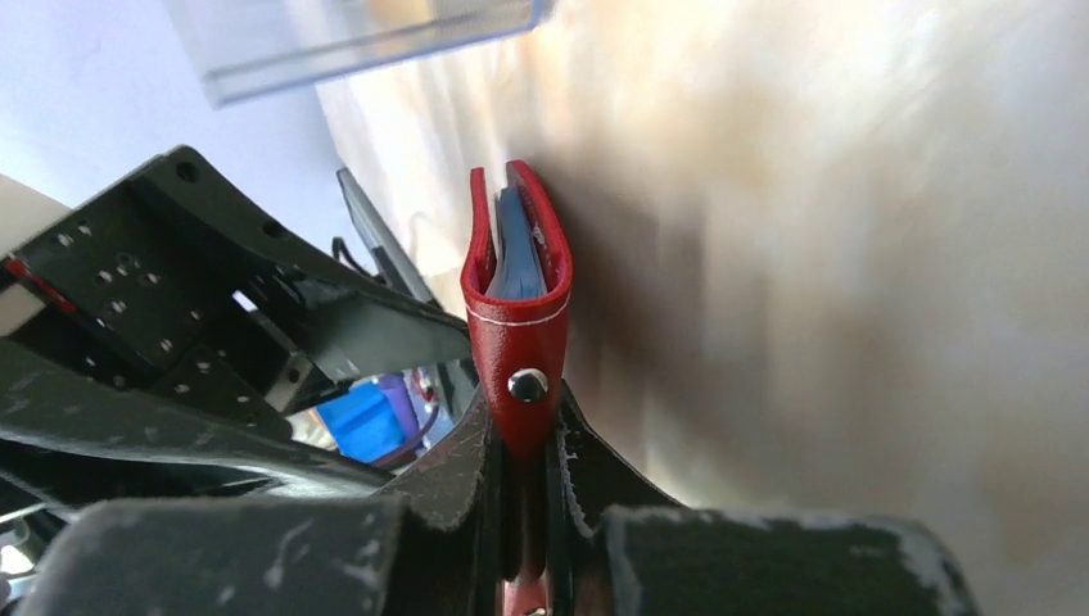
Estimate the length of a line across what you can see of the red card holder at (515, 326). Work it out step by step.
Real size ~ 1.7 cm
Edge pixels: (466, 304), (567, 313)
Apparent size = sqrt((567 - 466)**2 + (313 - 304)**2) = 101 px
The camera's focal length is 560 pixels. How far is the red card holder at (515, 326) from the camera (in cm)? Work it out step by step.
Distance from the camera = focal length * real size / apparent size = 560 * 1.7 / 101 = 9.4 cm
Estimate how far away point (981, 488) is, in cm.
6.5
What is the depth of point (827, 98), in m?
0.066
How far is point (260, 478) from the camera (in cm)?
15.0
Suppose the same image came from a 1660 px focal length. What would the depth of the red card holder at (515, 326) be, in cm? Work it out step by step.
Distance from the camera = focal length * real size / apparent size = 1660 * 1.7 / 101 = 27.9 cm
